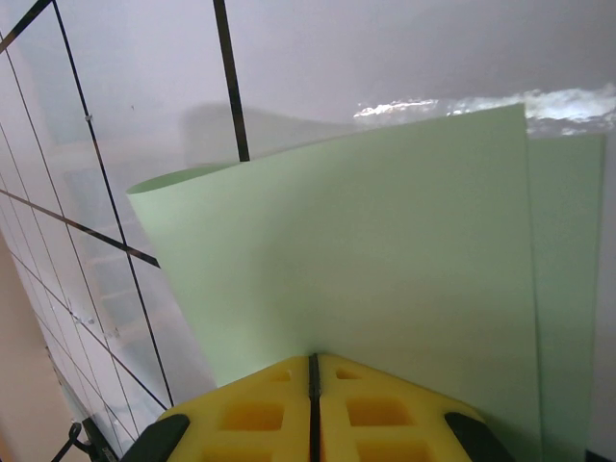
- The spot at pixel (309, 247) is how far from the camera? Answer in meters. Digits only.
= 0.080
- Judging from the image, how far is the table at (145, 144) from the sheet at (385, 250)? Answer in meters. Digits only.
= 0.091
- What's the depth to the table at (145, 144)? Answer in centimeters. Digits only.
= 12.2
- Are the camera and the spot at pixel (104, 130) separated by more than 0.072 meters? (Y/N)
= Y
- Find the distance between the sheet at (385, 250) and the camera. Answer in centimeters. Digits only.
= 6.8
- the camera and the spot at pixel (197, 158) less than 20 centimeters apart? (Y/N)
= Y
